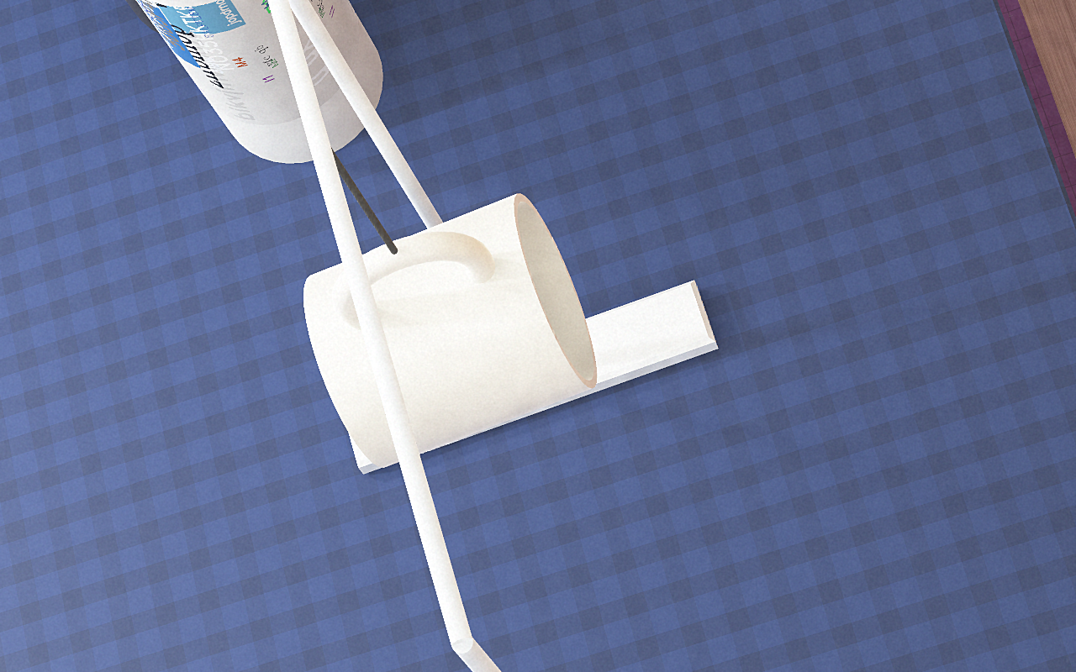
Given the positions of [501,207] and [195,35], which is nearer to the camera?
[501,207]

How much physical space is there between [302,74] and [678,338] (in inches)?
15.16

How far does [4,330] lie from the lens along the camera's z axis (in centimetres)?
135.5

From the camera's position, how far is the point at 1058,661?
1196mm

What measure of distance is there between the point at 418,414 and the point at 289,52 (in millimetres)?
165

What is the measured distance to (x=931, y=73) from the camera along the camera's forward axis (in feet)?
4.274

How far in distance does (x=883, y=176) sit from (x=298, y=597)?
305 mm

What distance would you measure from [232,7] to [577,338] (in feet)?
0.787

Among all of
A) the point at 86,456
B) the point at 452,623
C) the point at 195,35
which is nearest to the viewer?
the point at 452,623

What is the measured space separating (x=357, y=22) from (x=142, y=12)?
0.110 metres

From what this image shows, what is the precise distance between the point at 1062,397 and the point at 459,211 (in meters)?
0.276

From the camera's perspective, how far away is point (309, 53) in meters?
1.282

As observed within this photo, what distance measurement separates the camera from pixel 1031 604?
1207 millimetres

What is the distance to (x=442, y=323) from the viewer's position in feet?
3.357

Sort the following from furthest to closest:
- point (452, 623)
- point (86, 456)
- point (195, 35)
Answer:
1. point (86, 456)
2. point (195, 35)
3. point (452, 623)

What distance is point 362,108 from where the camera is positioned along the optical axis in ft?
3.417

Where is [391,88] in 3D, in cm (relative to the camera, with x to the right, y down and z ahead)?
(-6.6, -11.1, 135.8)

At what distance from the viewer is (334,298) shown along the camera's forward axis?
3.320ft

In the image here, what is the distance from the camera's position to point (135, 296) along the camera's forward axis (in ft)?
4.418

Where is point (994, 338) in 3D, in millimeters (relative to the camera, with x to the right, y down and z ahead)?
(189, 1, 1252)

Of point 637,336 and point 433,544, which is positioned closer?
point 433,544

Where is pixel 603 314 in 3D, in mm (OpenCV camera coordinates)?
(28, -9, 1281)

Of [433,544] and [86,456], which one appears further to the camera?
[86,456]
